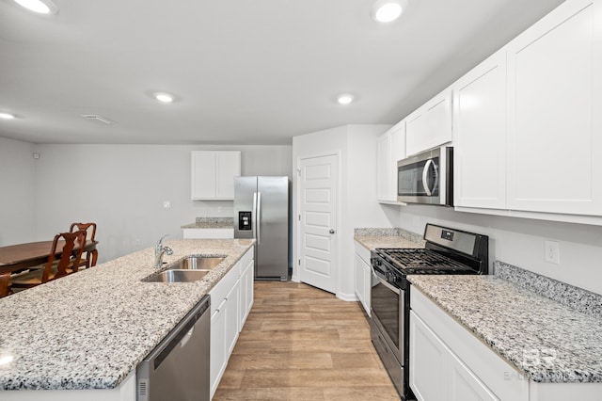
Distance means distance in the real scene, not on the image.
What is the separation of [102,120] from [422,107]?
3.95m

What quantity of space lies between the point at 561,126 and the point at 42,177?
745cm

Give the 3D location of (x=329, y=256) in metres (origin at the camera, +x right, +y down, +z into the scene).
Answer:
(0.42, 0.83, 3.91)

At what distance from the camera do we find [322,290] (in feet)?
13.2

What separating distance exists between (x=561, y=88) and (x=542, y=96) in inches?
3.3

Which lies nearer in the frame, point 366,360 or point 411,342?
point 411,342

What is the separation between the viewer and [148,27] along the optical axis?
5.16 feet

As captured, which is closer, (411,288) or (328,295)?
(411,288)

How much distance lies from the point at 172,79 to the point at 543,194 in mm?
2644

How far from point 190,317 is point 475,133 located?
75.1 inches

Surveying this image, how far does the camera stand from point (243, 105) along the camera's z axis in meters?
2.96

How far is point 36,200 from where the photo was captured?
206 inches

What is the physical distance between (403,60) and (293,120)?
1.78 metres

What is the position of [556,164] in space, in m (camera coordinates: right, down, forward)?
(1.05, -0.15, 1.08)

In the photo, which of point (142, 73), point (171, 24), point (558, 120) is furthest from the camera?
point (142, 73)

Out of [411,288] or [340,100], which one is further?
[340,100]

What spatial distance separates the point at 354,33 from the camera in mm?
1623

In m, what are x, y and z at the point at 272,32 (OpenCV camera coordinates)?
(-0.18, -1.03, 1.62)

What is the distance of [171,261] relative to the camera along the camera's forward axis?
7.08 feet

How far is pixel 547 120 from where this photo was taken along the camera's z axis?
3.67 feet

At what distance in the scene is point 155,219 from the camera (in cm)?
534

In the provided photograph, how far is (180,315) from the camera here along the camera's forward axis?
120 cm

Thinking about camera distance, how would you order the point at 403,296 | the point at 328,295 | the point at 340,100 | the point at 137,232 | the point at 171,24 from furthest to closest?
the point at 137,232 > the point at 328,295 > the point at 340,100 > the point at 403,296 > the point at 171,24
